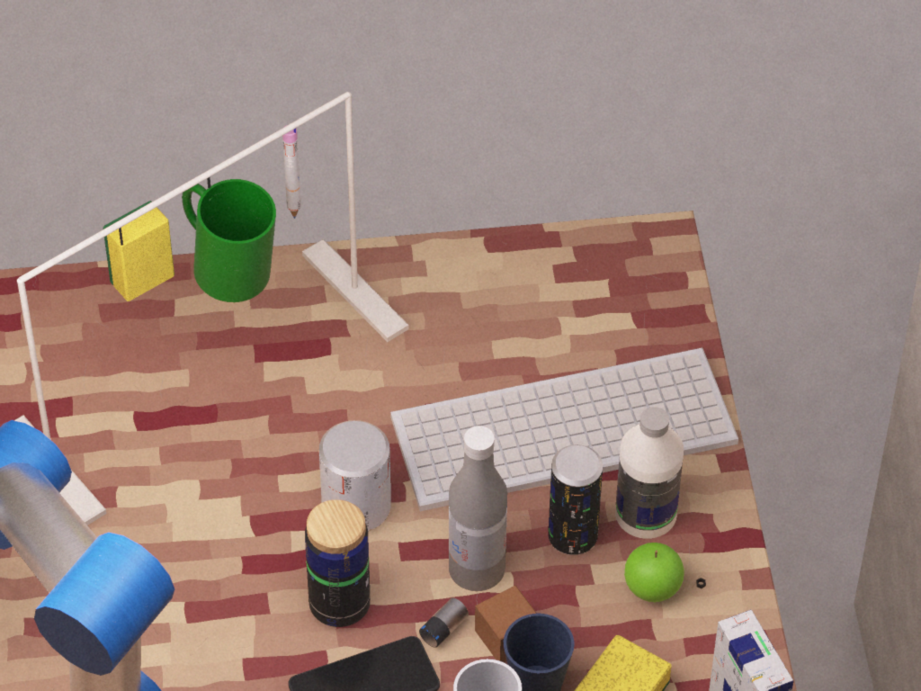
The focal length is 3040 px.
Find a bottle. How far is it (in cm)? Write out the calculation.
Position in the image: (478, 516)
Edge pixels: (449, 508), (506, 508)
Size in the image = 506 - 449 = 57 px
Real size ≈ 5.9 cm
Distance from the camera = focal length × real size / size in the image = 3040 × 5.9 / 57 = 314.7 cm
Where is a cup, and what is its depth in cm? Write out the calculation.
Position in the image: (539, 651)
Edge pixels: (505, 652), (572, 652)
Size in the image = 572 - 505 = 67 px
Real size ≈ 6.9 cm
Distance from the camera = focal length × real size / size in the image = 3040 × 6.9 / 67 = 313.1 cm
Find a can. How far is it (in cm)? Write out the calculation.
Position in the image: (575, 499)
Edge pixels: (549, 498), (600, 501)
Size in the image = √((600 - 549)² + (501 - 498)²) = 51 px
Real size ≈ 5.2 cm
Distance from the camera = focal length × real size / size in the image = 3040 × 5.2 / 51 = 310.0 cm
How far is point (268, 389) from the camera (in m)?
3.366
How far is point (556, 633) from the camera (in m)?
3.097
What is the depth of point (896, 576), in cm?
396.8
